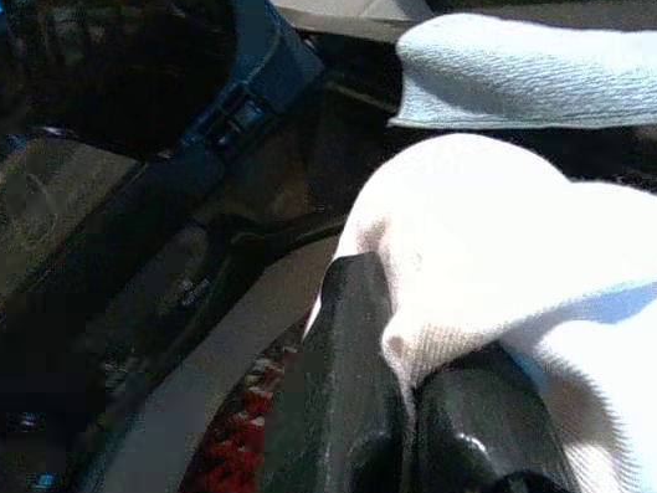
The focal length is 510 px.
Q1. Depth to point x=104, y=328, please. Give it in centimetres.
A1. 44.9 centimetres

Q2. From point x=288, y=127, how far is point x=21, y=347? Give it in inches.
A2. 11.3 inches

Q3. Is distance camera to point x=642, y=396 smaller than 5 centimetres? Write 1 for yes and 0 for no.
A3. 0

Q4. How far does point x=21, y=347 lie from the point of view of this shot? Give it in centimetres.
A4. 42.9 centimetres

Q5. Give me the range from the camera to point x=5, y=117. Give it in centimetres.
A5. 32.2 centimetres

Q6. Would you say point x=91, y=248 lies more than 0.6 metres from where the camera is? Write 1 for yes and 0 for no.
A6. 0

